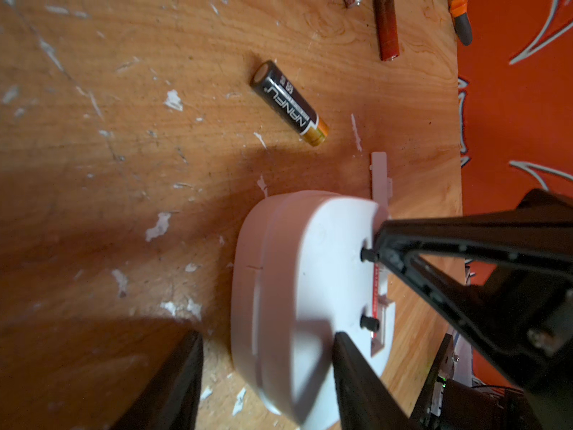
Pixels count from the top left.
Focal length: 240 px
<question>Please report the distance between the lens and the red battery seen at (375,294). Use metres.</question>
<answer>0.121 metres</answer>
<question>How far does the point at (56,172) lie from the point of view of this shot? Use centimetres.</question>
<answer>6.4 centimetres</answer>
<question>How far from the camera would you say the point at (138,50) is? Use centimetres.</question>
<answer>7.7 centimetres</answer>
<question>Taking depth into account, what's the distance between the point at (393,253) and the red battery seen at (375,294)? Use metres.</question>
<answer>0.021 metres</answer>
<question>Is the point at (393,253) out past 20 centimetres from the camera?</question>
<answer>No</answer>
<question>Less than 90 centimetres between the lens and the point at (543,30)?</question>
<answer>Yes</answer>
